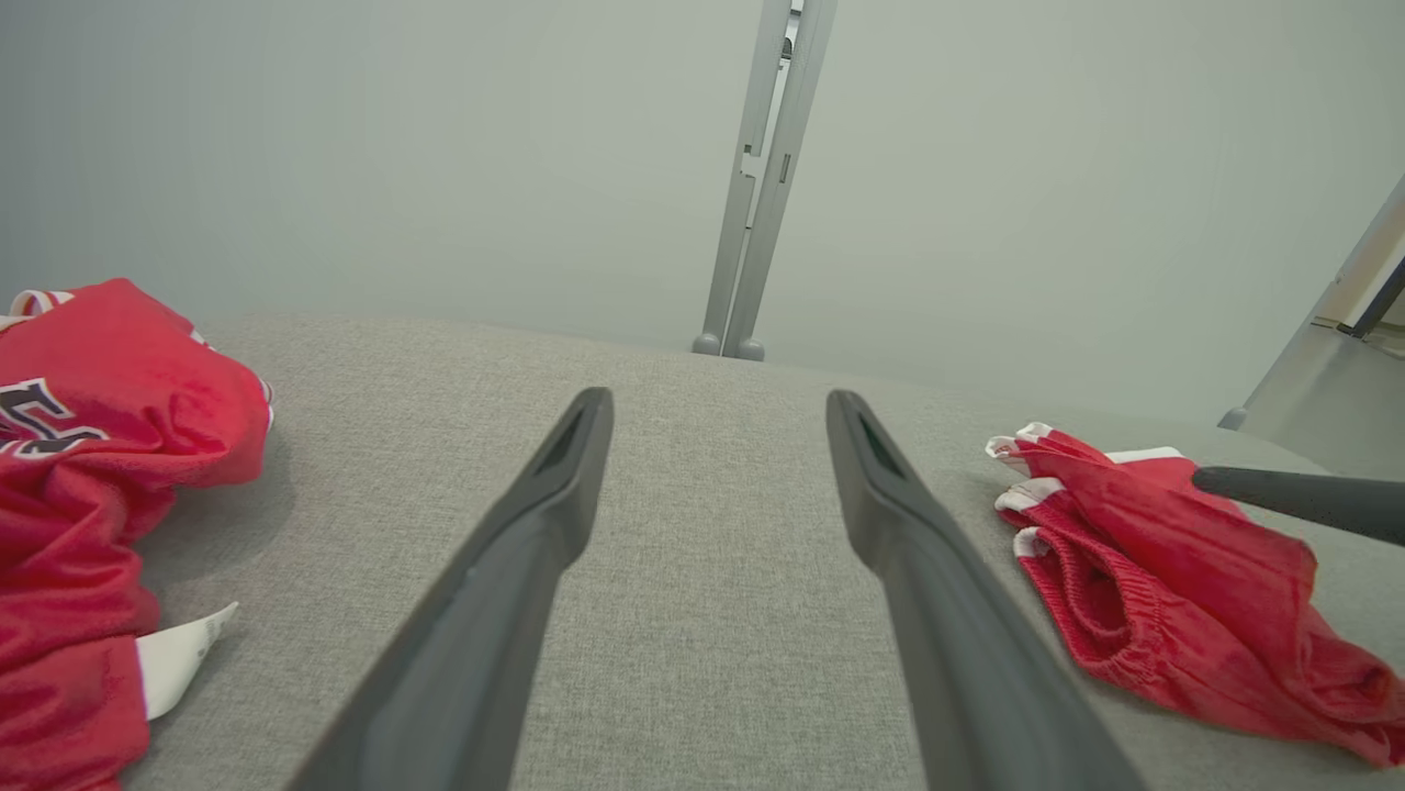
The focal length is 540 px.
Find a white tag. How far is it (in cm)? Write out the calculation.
Pixel: (172, 649)
Edges: (150, 635), (199, 665)
Size in the image = √((199 - 150)² + (665 - 635)²) = 57 px
Real size ≈ 1.8 cm
Distance from the camera = focal length · real size / size in the image = 540 · 1.8 / 57 = 17.1 cm
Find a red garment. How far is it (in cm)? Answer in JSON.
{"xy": [134, 410], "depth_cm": 18.7}
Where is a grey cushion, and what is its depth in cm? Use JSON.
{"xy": [719, 679], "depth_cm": 20.7}
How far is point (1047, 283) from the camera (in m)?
0.788
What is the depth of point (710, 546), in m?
0.262
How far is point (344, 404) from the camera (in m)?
0.313
